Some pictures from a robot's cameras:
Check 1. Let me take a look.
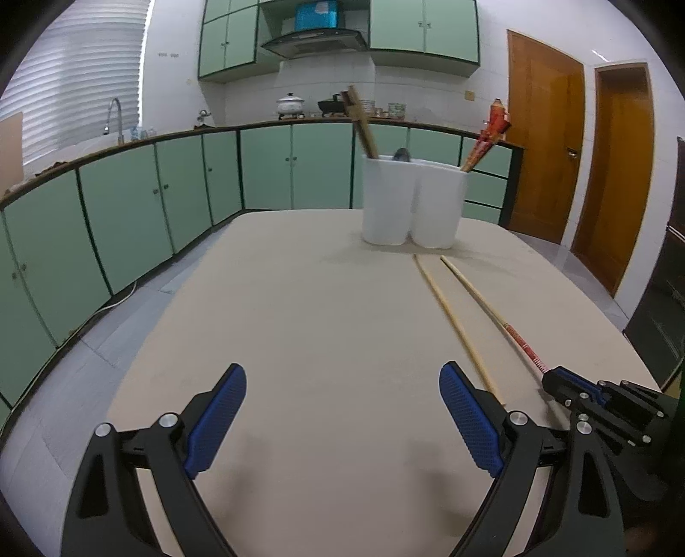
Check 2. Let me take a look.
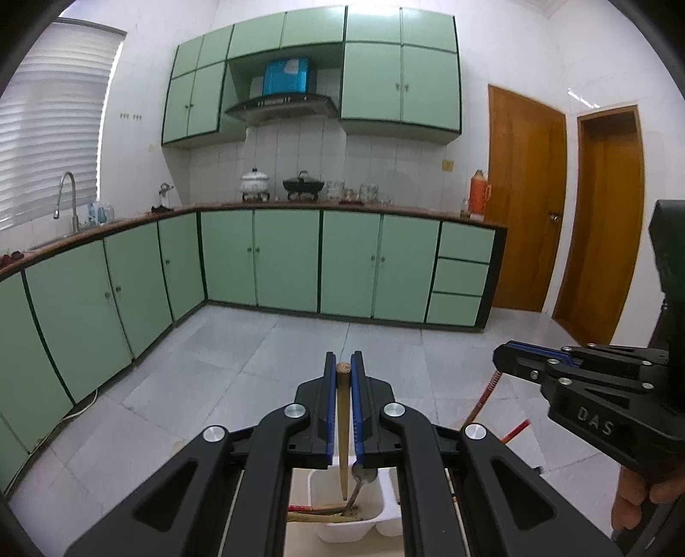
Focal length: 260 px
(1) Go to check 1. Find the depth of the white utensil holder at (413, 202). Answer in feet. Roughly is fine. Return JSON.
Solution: {"value_ft": 1}
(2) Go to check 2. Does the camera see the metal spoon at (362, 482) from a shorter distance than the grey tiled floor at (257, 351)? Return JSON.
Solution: {"value": true}
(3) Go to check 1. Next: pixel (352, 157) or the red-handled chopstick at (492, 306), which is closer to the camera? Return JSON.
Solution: {"value": "red-handled chopstick at (492, 306)"}
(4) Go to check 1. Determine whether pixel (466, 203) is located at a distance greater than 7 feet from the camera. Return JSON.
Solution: {"value": false}
